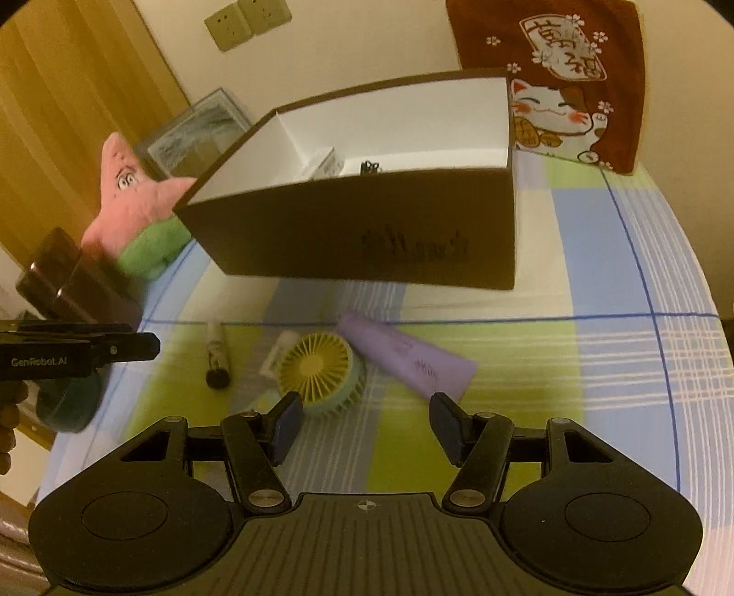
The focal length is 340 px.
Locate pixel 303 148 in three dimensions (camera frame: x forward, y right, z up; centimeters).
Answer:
(49.4, -9.7, 26.7)

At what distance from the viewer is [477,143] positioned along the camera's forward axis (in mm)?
397

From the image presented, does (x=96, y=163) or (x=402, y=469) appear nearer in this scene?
(x=402, y=469)

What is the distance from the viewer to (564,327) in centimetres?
23.6

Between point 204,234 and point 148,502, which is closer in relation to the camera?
point 148,502

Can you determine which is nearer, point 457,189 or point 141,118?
point 457,189

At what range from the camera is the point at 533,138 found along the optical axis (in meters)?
0.353

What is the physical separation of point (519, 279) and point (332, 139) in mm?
351

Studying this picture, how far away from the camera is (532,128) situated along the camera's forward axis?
1.122 ft

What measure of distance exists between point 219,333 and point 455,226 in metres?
0.259

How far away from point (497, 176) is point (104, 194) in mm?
558

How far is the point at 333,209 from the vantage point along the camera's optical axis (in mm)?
255

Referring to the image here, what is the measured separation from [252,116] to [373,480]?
70.5 centimetres

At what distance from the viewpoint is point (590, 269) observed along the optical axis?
10.01 inches

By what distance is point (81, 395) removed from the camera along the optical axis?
1.076 feet

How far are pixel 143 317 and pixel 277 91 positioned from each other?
0.486m

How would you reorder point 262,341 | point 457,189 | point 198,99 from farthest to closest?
point 198,99
point 262,341
point 457,189

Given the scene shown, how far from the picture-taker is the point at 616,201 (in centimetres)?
28.5

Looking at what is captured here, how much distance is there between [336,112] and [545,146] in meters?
0.285

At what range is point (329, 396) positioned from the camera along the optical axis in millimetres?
232

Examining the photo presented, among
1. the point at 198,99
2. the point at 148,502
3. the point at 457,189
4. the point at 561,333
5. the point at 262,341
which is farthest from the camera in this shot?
the point at 198,99

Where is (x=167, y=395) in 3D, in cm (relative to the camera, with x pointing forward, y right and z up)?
(32.9, -21.8, -8.7)

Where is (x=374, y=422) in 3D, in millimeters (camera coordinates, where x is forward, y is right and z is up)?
(245, 7, -77)
